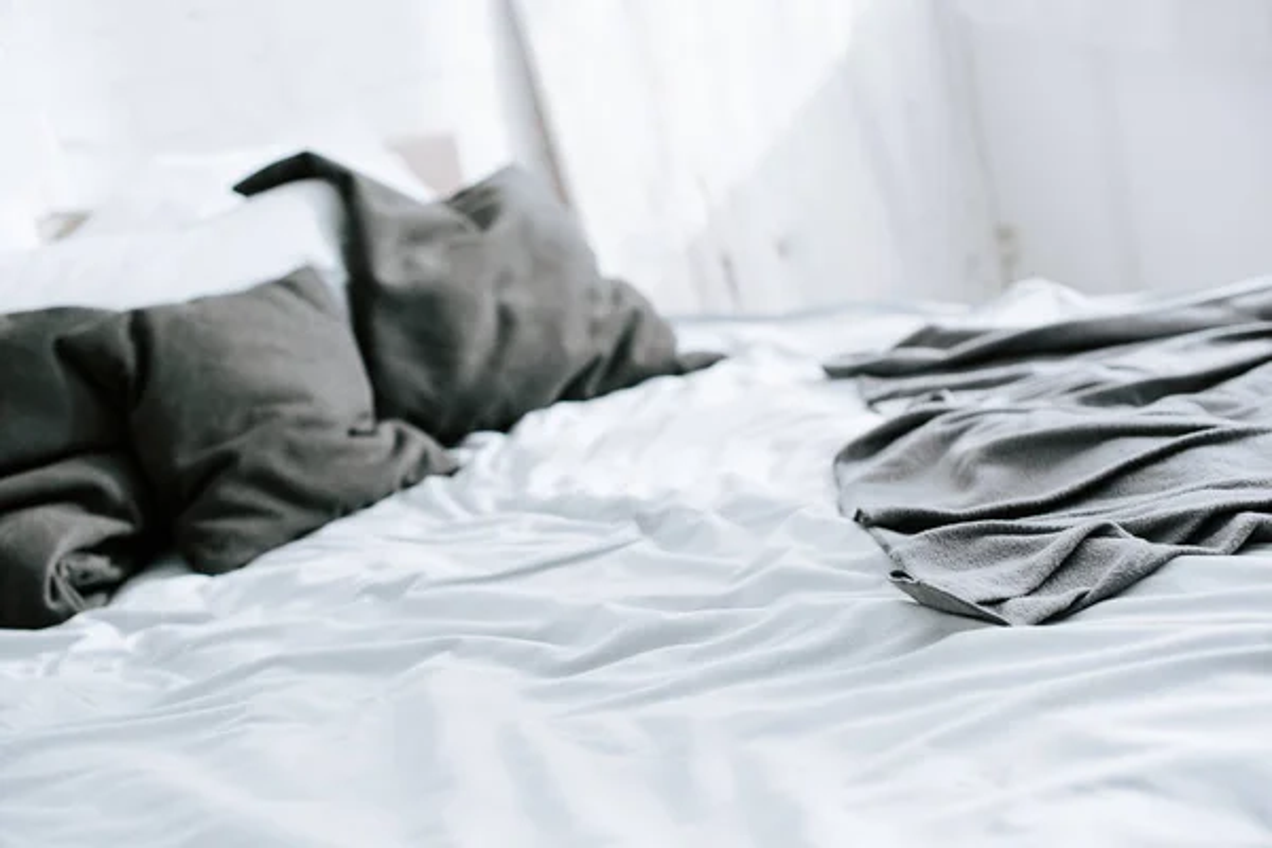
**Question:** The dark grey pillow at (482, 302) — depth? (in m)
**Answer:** 2.460 metres

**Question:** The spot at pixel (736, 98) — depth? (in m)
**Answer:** 3.206 metres

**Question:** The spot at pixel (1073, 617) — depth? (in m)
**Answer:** 1.703 metres

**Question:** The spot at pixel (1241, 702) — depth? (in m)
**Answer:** 1.561 metres

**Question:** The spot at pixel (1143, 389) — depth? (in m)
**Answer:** 2.086 metres

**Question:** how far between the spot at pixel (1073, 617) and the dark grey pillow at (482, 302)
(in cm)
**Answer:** 94.9 centimetres

